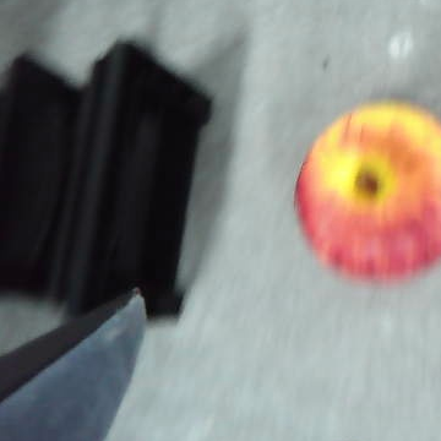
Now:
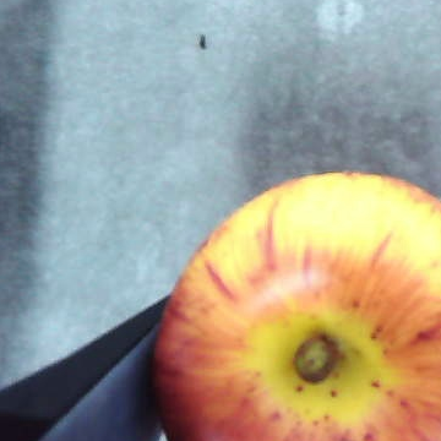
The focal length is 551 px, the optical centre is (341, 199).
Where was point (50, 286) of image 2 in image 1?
[235, 195]
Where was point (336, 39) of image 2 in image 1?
[398, 60]
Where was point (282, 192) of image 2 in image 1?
[371, 109]
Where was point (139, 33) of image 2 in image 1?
[291, 60]
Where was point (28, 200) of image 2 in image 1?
[226, 149]
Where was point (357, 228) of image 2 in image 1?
[404, 117]
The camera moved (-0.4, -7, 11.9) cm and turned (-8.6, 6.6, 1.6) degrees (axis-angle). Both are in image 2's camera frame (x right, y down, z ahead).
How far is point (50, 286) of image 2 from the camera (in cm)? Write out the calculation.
Same point in image 1: (235, 195)
Lens distortion: small
Corrected for the turn = (235, 195) rotated by (8.6, -6.6, -1.6) degrees = (164, 114)
Shift in y = 114 - 286 = -172 px
Pixels from centre = 114 - 199 = -85 px
Depth = (focal length * move down - pixels from centre * move ahead) / shift = (551 * (-7) - (-85) * 11.9) / (-172) = (-3857 - (-1011.5)) / (-172) = -2845.5 / (-172) = 16.5 cm
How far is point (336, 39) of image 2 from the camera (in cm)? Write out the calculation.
Same point in image 1: (398, 60)
Lens distortion: small
Corrected for the turn = (398, 60) rotated by (8.6, -6.6, -1.6) degrees = (330, -32)
Shift in y = -32 - 39 = -71 px
Pixels from centre = -32 - 199 = -231 px
Depth = (focal length * move down - pixels from centre * move ahead) / shift = (551 * (-7) - (-231) * 11.9) / (-71) = (-3857 - (-2748.9)) / (-71) = -1108.1 / (-71) = 15.6 cm
